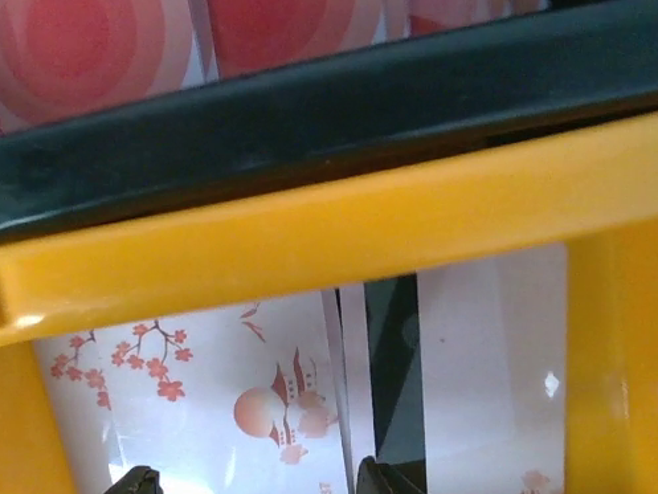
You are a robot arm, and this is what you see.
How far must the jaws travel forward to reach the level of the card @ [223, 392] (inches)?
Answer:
1.3 in
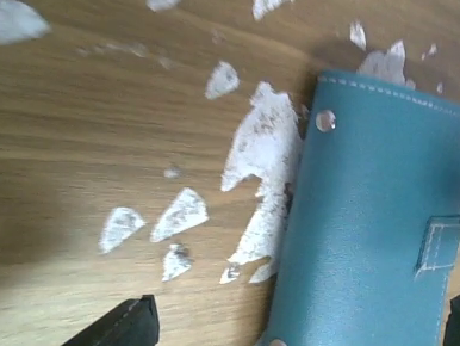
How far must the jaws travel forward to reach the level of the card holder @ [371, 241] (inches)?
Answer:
2.2 in
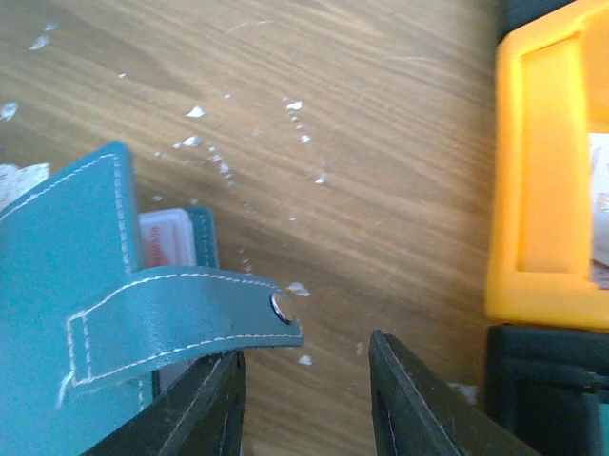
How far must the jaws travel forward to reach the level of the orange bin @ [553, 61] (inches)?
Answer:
3.1 in
